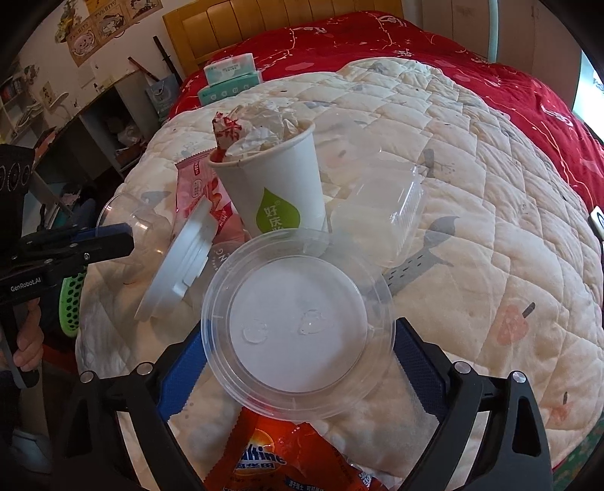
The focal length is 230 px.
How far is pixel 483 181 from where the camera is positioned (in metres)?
0.18

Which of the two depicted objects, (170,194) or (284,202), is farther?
(170,194)

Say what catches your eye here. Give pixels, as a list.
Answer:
- clear round lid (298, 325)

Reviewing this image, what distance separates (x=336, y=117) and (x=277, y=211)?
0.765 feet

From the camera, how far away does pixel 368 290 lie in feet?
0.39

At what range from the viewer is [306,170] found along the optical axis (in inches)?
4.40

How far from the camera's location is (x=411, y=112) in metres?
0.27

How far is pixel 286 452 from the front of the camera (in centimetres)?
7.5

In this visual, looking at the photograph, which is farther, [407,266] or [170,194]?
[170,194]

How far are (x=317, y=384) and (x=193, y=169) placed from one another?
23.0 cm

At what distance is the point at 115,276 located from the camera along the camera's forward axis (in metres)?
0.17

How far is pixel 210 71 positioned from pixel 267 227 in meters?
0.52

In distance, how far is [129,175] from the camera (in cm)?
29.8

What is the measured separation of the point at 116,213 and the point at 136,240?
0.09m

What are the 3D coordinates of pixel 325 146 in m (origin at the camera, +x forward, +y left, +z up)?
(0.236, -0.027, 0.122)

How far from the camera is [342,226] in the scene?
17.1cm

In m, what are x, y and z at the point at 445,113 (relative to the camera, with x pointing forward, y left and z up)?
(0.268, -0.233, 0.233)

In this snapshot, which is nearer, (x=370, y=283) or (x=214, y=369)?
(x=214, y=369)
